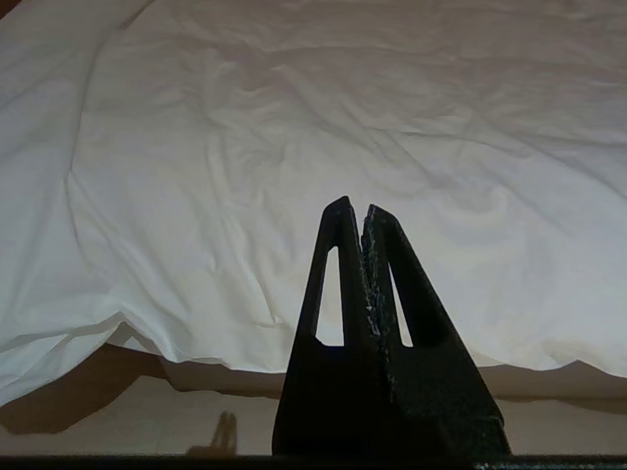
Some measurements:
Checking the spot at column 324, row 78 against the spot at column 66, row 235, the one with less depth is the spot at column 66, row 235.
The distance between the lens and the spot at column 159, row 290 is 48 cm.
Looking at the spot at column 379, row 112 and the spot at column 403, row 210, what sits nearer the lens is the spot at column 403, row 210.
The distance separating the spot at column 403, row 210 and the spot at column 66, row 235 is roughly 36 cm.
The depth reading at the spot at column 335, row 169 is 47 cm.
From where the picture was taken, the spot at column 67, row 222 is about 47 cm away.
